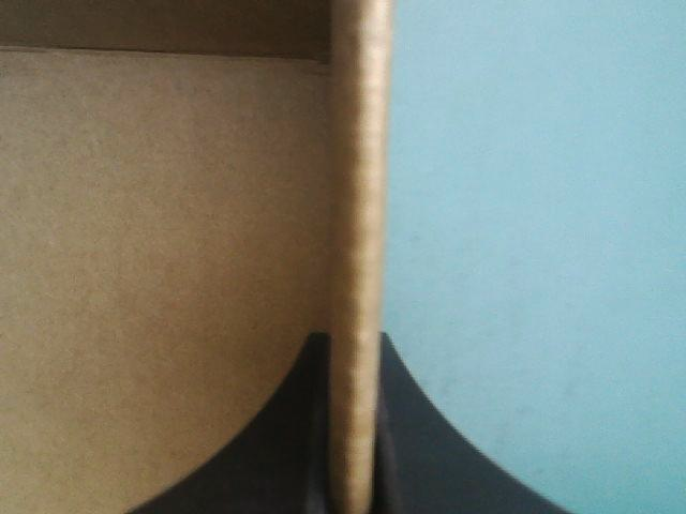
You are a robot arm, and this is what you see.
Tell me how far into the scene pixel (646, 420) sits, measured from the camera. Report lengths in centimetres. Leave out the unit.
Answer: 25.8
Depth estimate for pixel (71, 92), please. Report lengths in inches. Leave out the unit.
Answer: 6.5
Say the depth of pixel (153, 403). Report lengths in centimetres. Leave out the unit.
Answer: 17.8
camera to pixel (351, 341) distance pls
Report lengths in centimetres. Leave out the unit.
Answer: 6.5
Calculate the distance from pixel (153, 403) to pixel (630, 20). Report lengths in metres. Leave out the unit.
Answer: 0.280
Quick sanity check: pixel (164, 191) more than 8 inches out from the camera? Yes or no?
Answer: no
